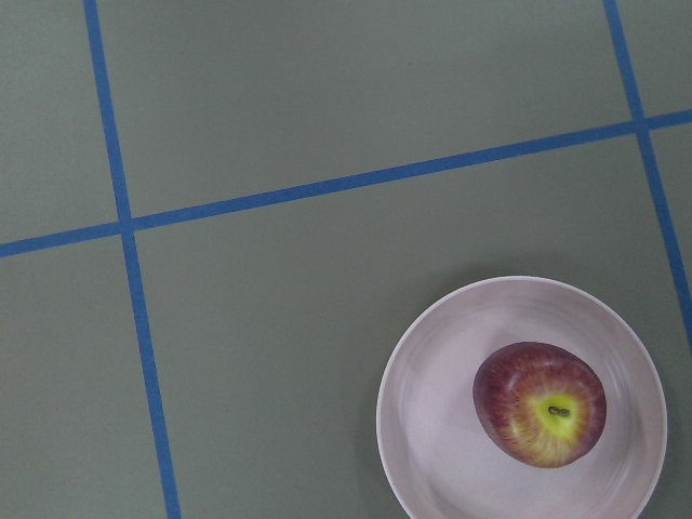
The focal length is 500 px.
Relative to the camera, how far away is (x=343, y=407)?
374 mm

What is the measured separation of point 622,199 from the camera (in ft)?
1.257

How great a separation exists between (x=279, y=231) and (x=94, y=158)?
0.155m

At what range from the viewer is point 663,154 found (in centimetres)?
38.5

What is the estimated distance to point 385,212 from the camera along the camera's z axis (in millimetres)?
384

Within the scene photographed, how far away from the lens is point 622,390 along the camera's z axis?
361mm

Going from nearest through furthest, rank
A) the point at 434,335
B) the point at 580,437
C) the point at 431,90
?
the point at 580,437
the point at 434,335
the point at 431,90

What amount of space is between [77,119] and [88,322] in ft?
0.521

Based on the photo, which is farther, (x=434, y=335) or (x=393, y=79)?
(x=393, y=79)

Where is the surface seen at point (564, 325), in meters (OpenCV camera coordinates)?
(0.160, 0.047, 0.366)

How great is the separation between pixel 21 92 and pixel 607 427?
0.514 meters

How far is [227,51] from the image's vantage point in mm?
395

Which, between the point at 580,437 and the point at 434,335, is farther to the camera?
the point at 434,335

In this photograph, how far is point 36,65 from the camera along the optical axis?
39.5cm

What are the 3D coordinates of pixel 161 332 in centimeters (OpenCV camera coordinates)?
(-13.9, 5.4, 37.9)

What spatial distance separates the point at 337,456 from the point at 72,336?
0.719 feet

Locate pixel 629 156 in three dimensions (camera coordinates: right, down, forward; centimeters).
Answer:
(21.8, -8.1, 38.5)

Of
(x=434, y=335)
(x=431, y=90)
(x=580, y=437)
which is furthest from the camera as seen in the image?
(x=431, y=90)

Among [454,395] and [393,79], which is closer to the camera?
[454,395]

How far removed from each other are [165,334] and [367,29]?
0.283 m

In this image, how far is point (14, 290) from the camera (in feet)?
1.255

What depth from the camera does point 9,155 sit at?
15.36 inches

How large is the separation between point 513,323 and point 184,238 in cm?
25.6
